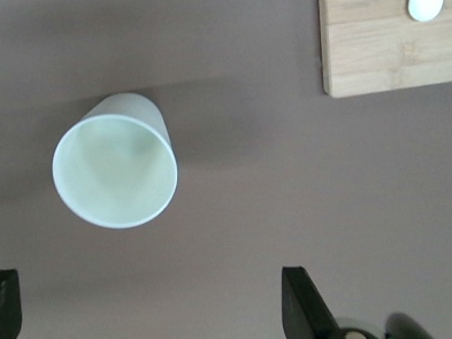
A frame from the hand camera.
(1) lateral delta fingertips to the cup near (114, 163)
Roughly is fine.
Solution: left 36mm
(2) Give me the depth of the cup near (114, 163). Roughly is fine.
Solution: ~331mm
